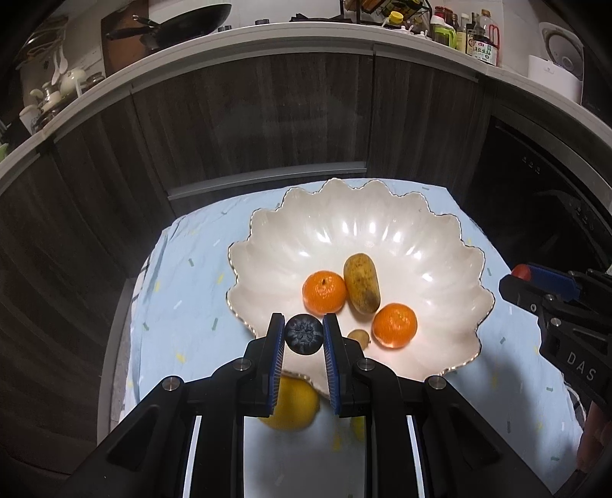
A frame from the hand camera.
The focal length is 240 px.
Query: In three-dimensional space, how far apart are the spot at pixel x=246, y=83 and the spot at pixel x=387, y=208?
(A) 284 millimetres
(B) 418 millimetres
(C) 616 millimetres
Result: (B) 418 millimetres
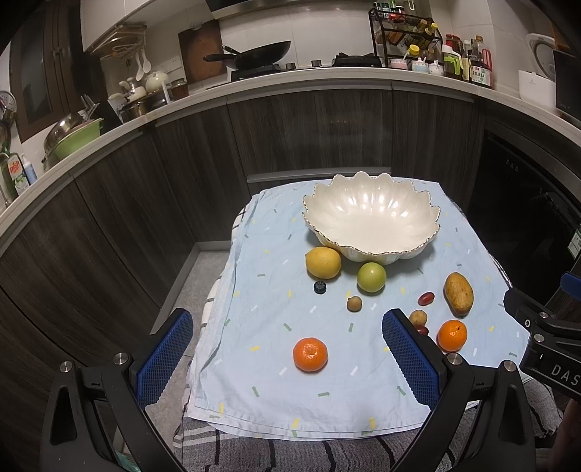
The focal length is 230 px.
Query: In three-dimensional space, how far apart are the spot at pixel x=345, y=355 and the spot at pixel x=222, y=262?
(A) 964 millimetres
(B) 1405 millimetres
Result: (A) 964 millimetres
